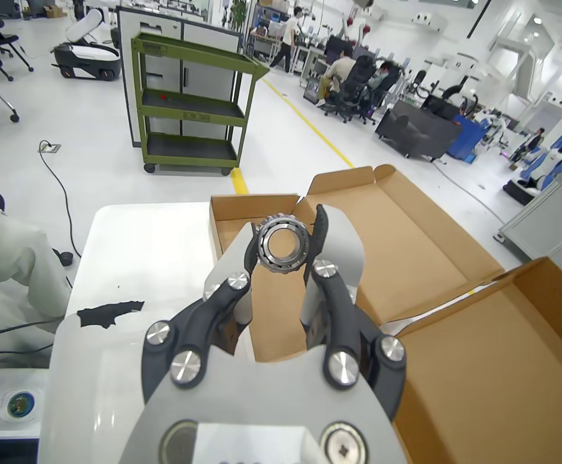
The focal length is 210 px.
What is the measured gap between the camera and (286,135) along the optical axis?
2253mm

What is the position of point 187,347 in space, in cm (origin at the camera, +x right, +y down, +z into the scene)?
(-2.6, 3.8, 6.2)

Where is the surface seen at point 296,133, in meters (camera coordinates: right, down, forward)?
(0.245, -0.985, 2.356)

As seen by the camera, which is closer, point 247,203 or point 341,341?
point 341,341

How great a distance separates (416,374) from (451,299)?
124 mm

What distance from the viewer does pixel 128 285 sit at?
33.8 cm

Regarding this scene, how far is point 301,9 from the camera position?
4.26 meters

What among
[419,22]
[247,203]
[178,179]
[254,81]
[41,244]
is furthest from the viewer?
[419,22]

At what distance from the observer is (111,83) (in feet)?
7.54

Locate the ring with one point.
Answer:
(284, 249)

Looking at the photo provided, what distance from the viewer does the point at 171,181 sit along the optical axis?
4.536 feet

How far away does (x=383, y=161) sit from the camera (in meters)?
2.42

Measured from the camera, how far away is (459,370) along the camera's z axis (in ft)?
0.81

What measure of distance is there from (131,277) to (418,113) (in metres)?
3.25

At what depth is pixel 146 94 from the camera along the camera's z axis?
124.0 cm

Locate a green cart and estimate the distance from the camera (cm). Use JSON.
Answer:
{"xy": [193, 114], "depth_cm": 121.7}

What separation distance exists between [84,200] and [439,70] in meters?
3.82

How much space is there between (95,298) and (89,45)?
334.8 centimetres

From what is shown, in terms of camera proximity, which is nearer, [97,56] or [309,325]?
[309,325]
